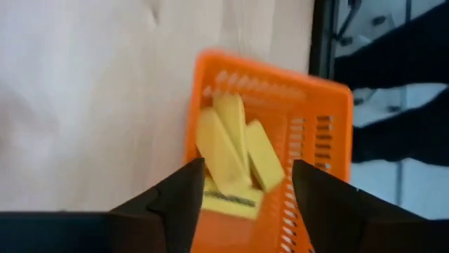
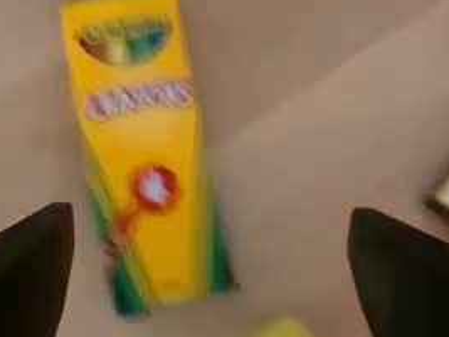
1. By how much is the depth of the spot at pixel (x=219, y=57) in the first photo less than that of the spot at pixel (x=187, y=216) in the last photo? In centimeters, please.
4.6
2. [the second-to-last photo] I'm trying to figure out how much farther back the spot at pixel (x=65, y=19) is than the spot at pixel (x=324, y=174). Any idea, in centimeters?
5.6
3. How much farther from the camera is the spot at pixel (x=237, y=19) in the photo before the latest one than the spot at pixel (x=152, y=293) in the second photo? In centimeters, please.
3.2
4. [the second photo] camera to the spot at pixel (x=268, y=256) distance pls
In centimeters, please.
18.7
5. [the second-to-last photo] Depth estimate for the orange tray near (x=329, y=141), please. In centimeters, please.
17.1
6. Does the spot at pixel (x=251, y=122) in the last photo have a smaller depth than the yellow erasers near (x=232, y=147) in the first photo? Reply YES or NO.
NO
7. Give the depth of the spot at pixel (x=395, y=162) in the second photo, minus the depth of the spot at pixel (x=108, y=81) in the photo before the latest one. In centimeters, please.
4.9
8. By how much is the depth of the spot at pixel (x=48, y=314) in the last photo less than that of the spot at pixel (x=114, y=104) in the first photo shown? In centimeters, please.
6.2
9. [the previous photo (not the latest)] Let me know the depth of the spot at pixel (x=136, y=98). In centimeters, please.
15.8
